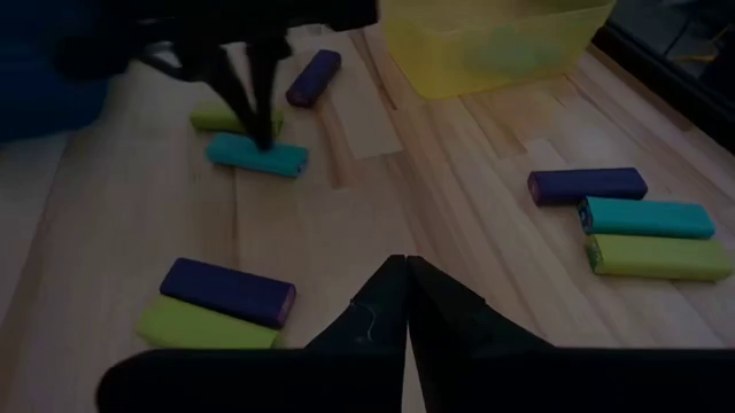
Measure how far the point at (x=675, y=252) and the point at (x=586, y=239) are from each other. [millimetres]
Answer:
48 mm
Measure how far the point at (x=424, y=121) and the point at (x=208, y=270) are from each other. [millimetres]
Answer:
210 mm
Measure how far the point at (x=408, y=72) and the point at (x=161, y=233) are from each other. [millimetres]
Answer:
253 mm
